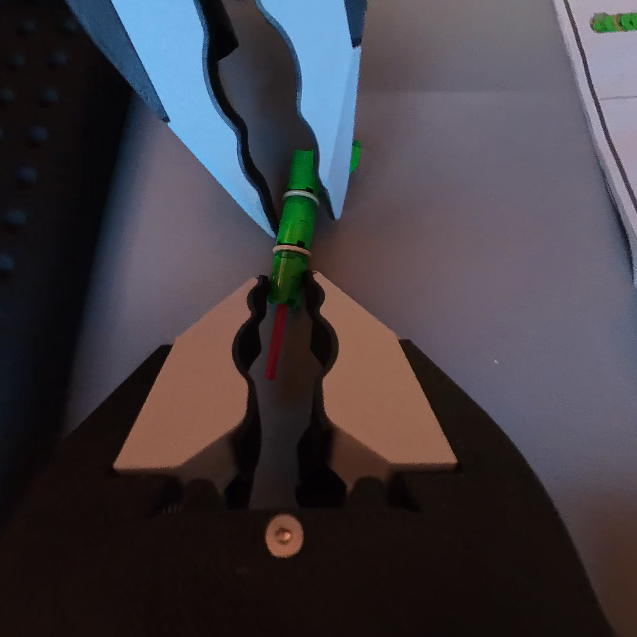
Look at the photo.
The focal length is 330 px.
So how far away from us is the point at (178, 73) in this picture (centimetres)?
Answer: 10.6 cm
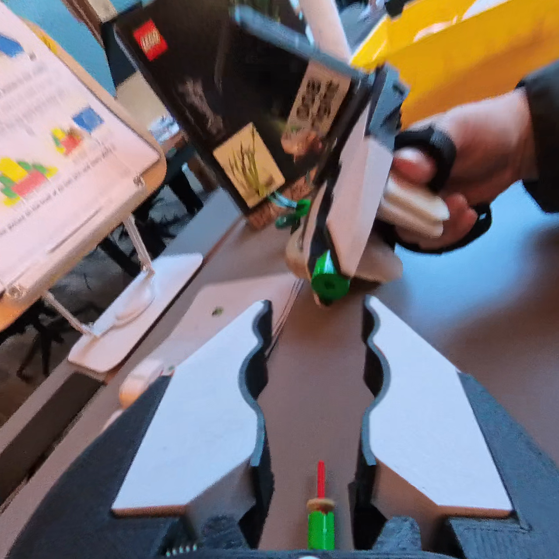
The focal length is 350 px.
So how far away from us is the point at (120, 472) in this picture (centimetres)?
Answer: 6.8 cm
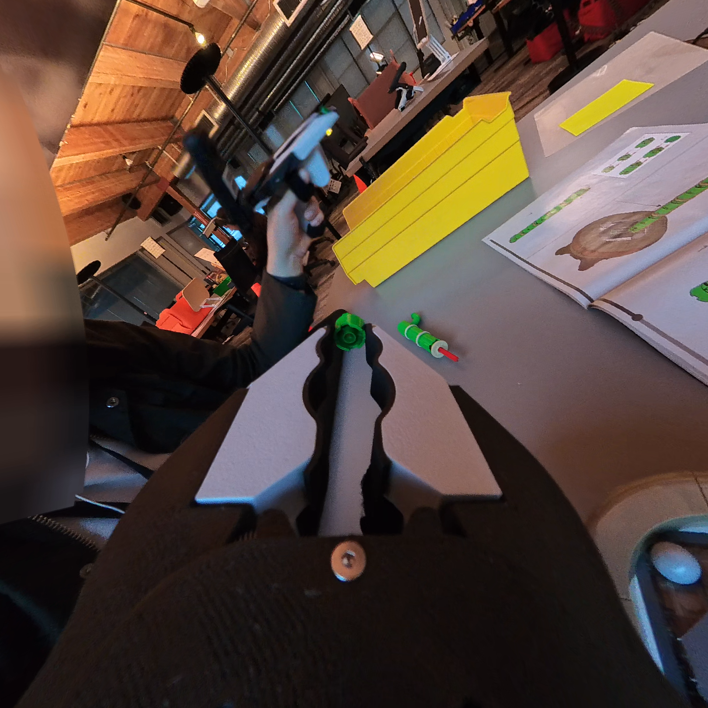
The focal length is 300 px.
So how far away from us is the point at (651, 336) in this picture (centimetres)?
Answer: 16.8 cm
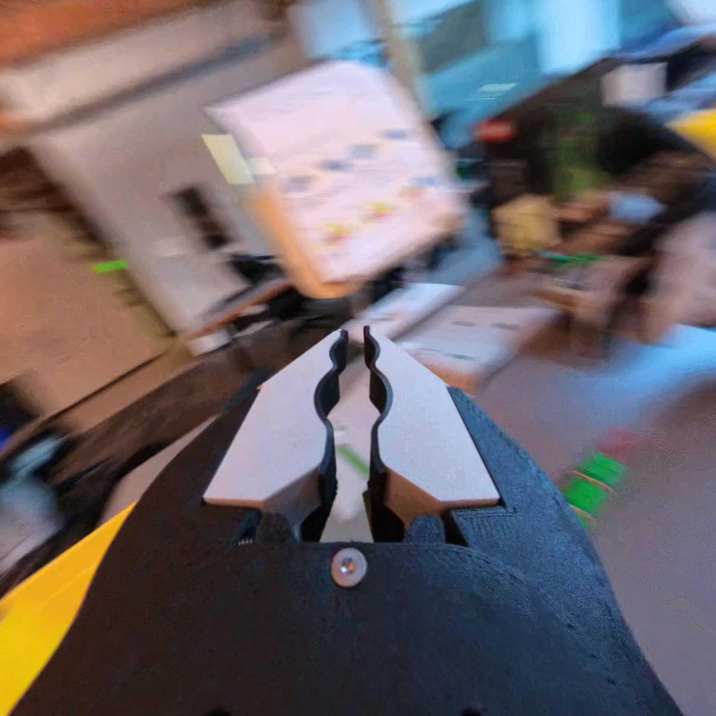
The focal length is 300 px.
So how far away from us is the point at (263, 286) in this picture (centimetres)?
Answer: 184.0 cm
